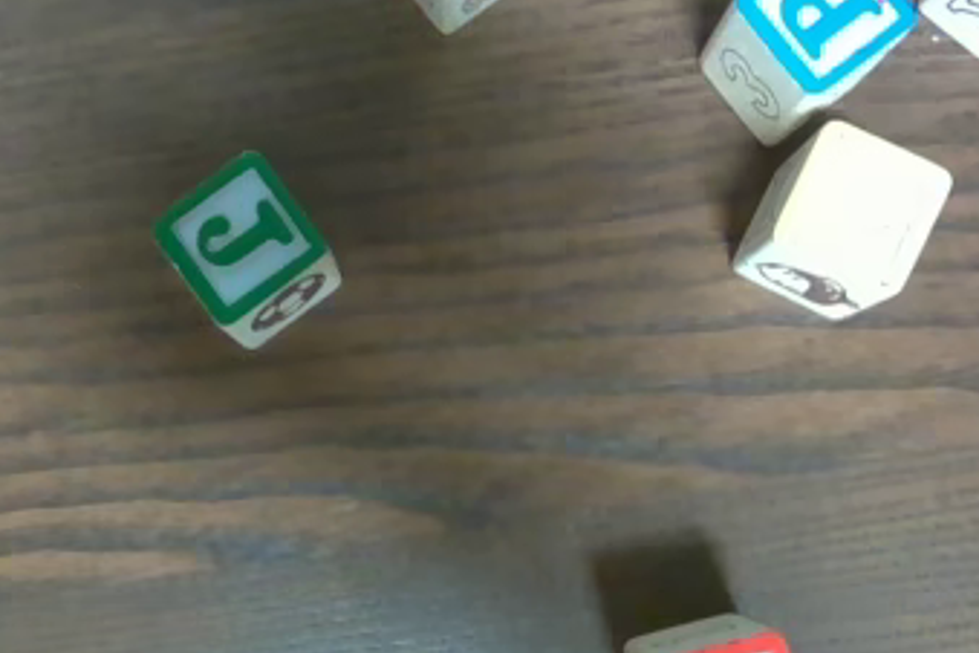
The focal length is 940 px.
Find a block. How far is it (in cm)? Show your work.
Location: (238, 235)
Opposite edges: (195, 291), (302, 212)
Apparent size = √((302 - 195)² + (291 - 212)²) = 133 px
Real size ≈ 2.9 cm
Distance from the camera = focal length × real size / apparent size = 940 × 2.9 / 133 = 20.5 cm
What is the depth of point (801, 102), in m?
0.206
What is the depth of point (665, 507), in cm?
23.0
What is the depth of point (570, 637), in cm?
23.0
